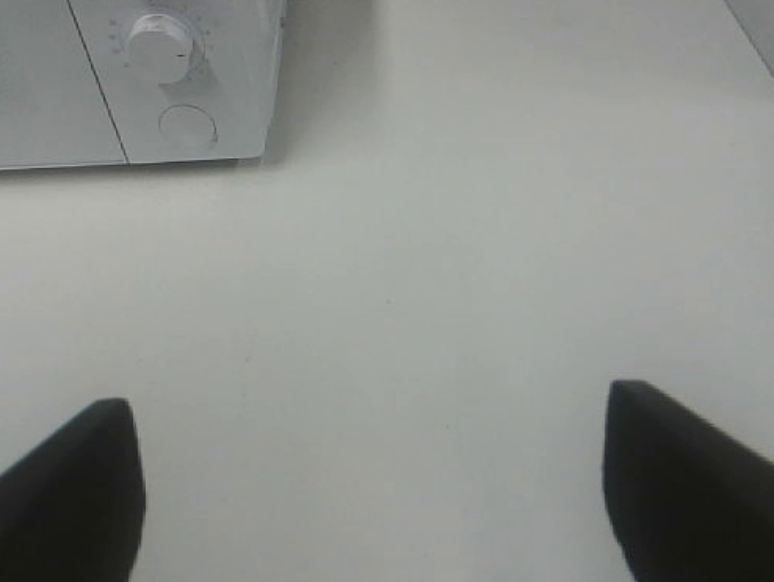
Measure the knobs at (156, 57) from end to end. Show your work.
Real size ~ 3.8 cm
Edges: (146, 77), (175, 20)
Apparent size = sqrt((175 - 146)**2 + (77 - 20)**2) = 64 px
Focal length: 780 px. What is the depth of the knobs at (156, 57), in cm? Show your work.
Distance from the camera = focal length * real size / apparent size = 780 * 3.8 / 64 = 46.3 cm
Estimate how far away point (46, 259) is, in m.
0.472
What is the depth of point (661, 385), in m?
0.406
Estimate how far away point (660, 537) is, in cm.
9.7
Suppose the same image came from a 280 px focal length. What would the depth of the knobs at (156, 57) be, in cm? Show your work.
Distance from the camera = focal length * real size / apparent size = 280 * 3.8 / 64 = 16.6 cm
